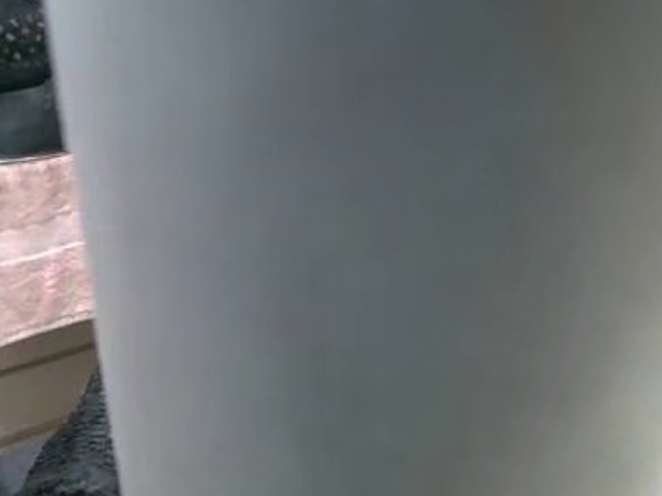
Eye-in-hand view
What distance is the leg at (401, 271) from the camera at? [cm]
Answer:
4.2 cm
Need depth of pixel (488, 481) from the camera. [cm]
Answer:
4.7 cm
what depth is pixel (616, 9) at
[cm]
Answer:
3.8 cm
How much distance separates the camera from pixel (407, 153)? [cm]
Answer:
4.0 cm
